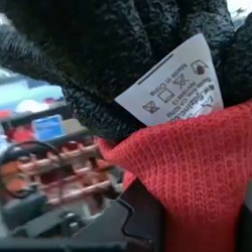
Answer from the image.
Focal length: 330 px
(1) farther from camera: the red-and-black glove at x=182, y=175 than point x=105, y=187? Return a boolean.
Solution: false
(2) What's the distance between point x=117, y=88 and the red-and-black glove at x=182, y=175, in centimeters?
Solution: 2.6 centimeters
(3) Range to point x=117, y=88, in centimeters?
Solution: 8.0 centimeters
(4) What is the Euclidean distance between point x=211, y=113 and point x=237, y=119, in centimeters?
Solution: 0.6 centimeters
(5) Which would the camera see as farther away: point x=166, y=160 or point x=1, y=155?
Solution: point x=1, y=155
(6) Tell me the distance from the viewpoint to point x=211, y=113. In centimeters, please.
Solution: 7.7 centimeters
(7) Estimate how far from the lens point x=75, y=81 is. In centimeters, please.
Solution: 8.2 centimeters
